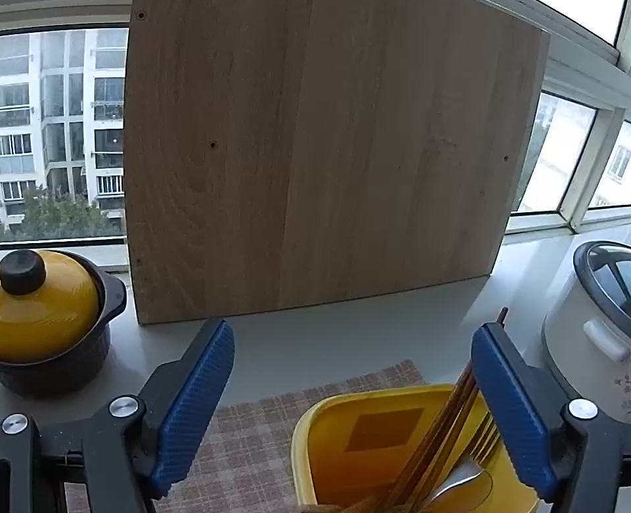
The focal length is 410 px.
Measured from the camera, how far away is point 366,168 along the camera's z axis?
1.501 feet

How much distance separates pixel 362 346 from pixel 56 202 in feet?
1.45

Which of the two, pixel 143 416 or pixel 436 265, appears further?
pixel 436 265

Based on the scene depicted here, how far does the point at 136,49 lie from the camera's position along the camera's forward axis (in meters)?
0.30

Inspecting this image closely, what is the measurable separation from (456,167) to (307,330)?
287mm

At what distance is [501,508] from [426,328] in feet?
1.06

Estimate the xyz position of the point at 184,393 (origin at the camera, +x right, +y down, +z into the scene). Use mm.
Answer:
(-30, 32, 86)

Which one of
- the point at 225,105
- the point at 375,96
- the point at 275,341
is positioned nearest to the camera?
the point at 225,105

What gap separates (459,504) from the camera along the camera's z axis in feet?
0.80

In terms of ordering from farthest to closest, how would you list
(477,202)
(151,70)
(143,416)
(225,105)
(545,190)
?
(545,190) > (477,202) > (225,105) > (151,70) > (143,416)

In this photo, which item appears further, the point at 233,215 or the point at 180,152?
the point at 233,215

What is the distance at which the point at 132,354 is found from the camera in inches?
15.87

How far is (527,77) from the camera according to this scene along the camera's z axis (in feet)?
1.59

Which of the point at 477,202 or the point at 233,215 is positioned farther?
the point at 477,202

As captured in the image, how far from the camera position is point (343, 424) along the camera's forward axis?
0.26m

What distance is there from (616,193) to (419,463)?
125.0 centimetres

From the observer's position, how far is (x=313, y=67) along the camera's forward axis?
376 mm

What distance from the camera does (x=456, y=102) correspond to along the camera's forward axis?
460 mm

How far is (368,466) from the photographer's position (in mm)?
297

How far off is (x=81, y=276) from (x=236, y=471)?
0.773 ft

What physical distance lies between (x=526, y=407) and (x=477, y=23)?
49.2 centimetres

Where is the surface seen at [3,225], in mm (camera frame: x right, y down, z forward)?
(-436, -31, 439)

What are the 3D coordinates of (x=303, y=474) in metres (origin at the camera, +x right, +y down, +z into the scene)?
(-0.009, 0.116, 0.194)
